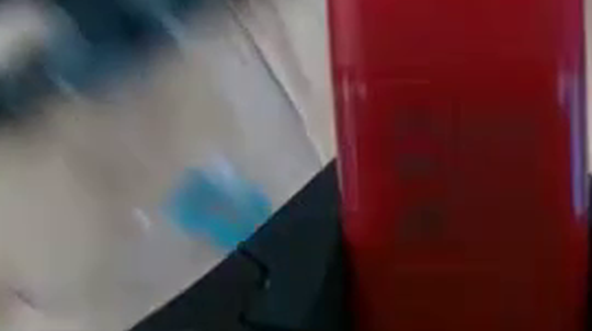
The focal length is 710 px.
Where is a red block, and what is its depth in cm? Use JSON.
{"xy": [459, 196], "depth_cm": 7.5}
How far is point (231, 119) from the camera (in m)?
0.556
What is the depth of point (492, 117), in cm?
7.4
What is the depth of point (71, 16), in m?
0.630
